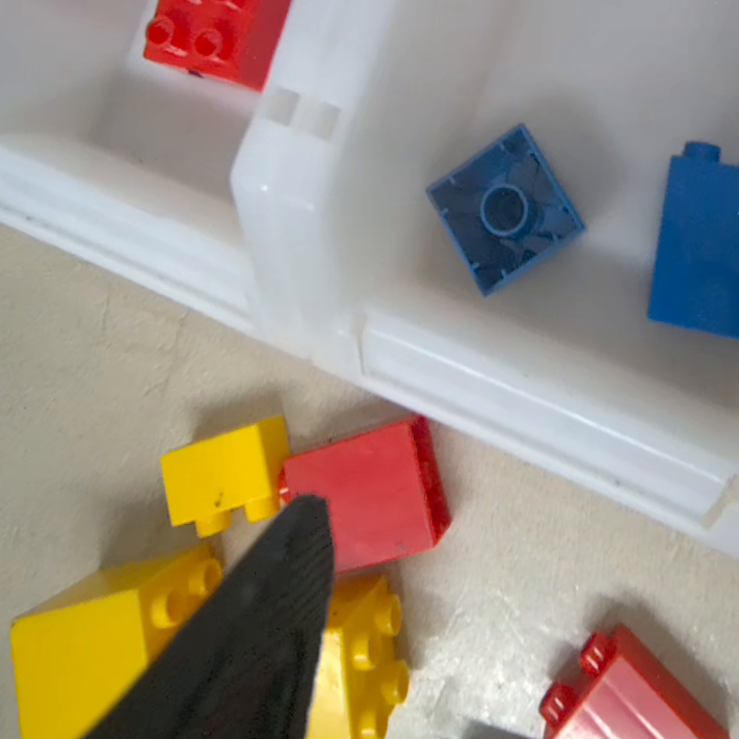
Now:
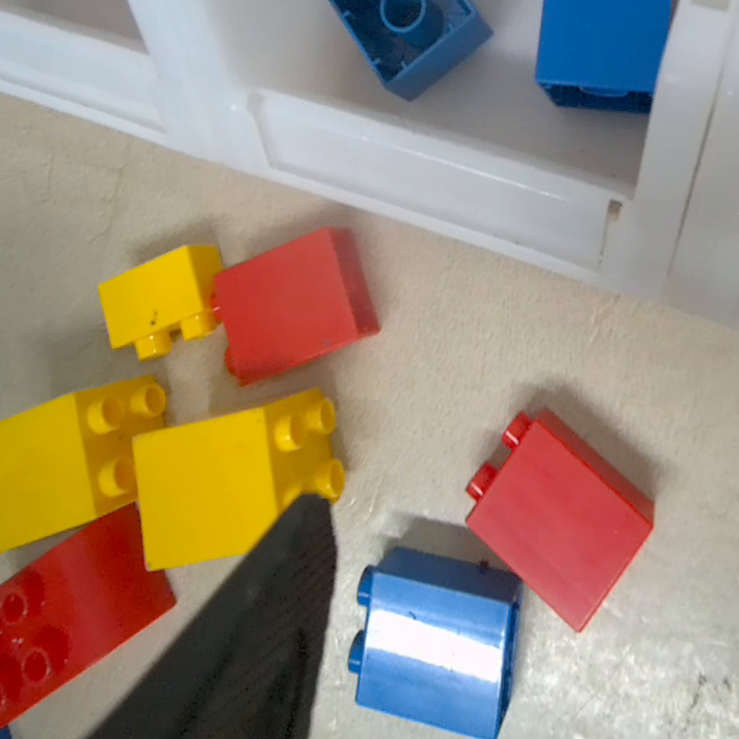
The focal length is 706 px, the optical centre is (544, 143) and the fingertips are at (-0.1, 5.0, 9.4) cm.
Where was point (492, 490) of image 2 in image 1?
[570, 718]
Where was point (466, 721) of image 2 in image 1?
out of view
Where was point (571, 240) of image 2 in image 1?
[678, 492]
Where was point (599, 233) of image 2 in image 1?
[713, 497]
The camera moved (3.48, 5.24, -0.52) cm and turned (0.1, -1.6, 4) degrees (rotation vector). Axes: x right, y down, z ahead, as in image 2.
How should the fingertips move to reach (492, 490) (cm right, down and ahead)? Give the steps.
Match in image 1: (570, 718)
Lens distortion: small
With the camera's turn undone = (570, 718) rotated by (-0.1, 1.6, -4) degrees = (630, 717)
Disparity in y = 717 - 490 = 227 px
Pixels from centre = 717 - 143 = 574 px
Depth = (focal length · move down - pixels from centre · move ahead) / disparity = (706 · 5.24 - 574 · (-0.52)) / 227 = (3699.44 - (-298.48)) / 227 = 3997.92 / 227 = 17.6 cm
Right of the camera ≈ -1.3 cm
Down from the camera ≈ 8.1 cm
Offset = (right, down, depth) - fingertips = (-1.3, 8.1, 17.6) - (-0.1, 5.0, 9.4) = (-1.2, 3.1, 8.2) cm
If I closed now, would that point be between the fingertips? no
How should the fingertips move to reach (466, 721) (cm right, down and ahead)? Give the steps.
Match in image 1: out of view, so can't triangulate
Depth ≈ 17.7 cm
Right of the camera ≈ -2.0 cm
Down from the camera ≈ 13.6 cm
Offset = (right, down, depth) - fingertips = (-2.0, 13.6, 17.7) - (-0.1, 5.0, 9.4) = (-1.9, 8.6, 8.3) cm
If I closed now, would that point be between the fingertips? no
